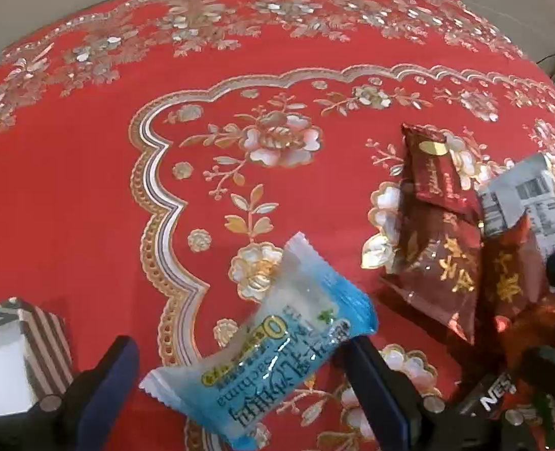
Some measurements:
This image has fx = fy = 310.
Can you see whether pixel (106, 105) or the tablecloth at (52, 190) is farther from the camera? pixel (106, 105)
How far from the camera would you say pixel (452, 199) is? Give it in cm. 13.9 cm
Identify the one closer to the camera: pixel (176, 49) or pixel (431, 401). pixel (431, 401)
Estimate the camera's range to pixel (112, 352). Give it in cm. 8.7 cm
